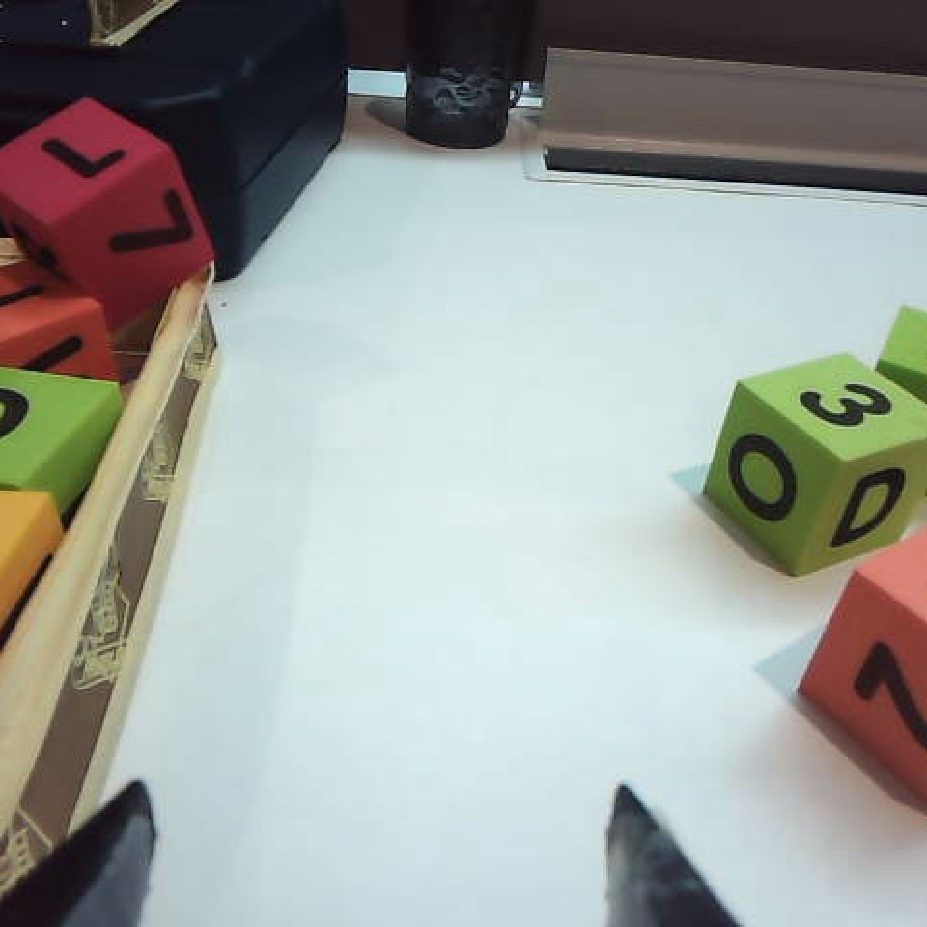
Input: What's the horizontal offset of the green block at pixel (x=825, y=458) from the tool tip in this view? In cm, please. Count right as positive.
Output: +11.9
Input: How far forward of the tool tip is the green block at pixel (x=825, y=458), along the tool axis? In cm, please.
Output: 17.3
